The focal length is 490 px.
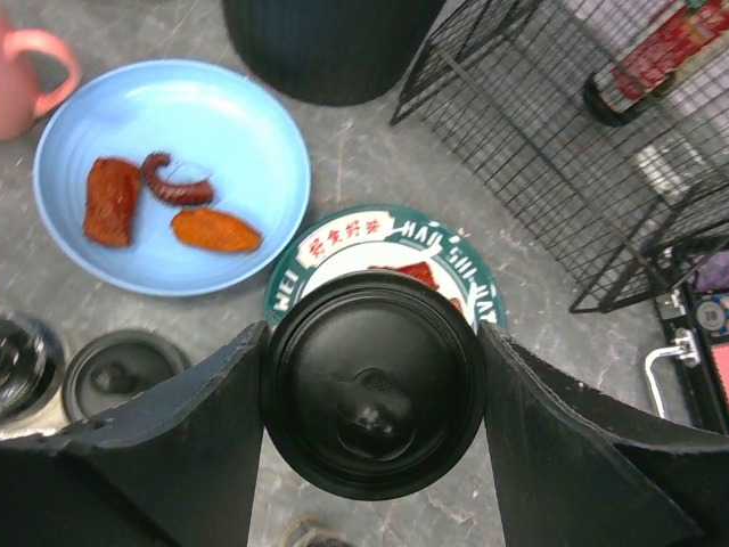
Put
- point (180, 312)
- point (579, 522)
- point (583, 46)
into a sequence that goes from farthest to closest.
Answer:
point (583, 46) > point (180, 312) > point (579, 522)

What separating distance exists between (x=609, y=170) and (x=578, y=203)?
0.056 m

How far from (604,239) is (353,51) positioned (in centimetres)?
30.4

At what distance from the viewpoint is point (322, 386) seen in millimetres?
130

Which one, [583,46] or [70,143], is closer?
[70,143]

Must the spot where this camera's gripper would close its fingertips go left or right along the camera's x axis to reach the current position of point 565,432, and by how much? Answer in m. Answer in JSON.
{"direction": "right", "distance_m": 0.028}

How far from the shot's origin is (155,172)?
0.391 m

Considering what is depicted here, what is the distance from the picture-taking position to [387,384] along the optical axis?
0.124 m

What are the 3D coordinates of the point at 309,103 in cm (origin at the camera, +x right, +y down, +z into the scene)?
(-5.1, -15.7, 45.5)

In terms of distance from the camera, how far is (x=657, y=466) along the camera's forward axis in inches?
2.00

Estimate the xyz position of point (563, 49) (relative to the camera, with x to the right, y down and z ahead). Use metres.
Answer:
(0.224, -0.253, 0.546)

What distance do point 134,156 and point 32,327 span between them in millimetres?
189

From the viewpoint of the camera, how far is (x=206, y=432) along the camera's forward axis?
9.0cm

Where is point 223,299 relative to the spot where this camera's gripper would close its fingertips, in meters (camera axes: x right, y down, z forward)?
(-0.114, 0.002, 0.239)

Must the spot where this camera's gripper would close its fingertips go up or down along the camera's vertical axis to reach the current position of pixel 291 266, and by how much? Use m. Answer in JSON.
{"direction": "up", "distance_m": 0.023}

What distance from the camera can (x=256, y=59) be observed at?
1.406ft

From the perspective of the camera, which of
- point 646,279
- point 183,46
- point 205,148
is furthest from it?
point 646,279

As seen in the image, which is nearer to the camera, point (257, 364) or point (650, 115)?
point (257, 364)

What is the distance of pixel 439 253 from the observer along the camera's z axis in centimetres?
42.6

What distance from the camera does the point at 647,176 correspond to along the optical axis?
1.583 feet

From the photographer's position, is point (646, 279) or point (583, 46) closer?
point (646, 279)

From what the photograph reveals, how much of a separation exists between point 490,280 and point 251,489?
1.090 feet

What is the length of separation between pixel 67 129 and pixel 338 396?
364 millimetres

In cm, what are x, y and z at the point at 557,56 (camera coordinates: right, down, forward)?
(21.7, -24.3, 54.3)

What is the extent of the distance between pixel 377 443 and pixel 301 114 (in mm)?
383

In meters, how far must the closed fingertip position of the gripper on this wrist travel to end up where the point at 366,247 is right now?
0.271

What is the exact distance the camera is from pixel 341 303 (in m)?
0.134
